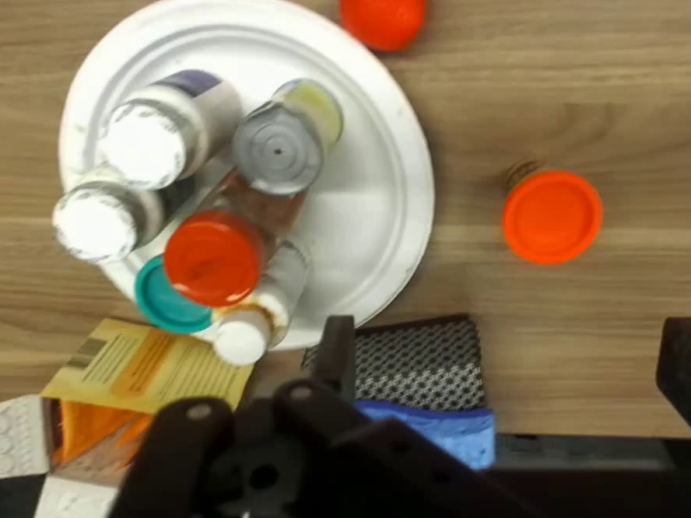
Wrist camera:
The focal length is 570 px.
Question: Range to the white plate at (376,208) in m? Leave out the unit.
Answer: 0.355

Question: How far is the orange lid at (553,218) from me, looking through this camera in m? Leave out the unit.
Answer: 0.292

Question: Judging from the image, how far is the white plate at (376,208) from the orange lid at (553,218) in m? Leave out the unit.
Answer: 0.110

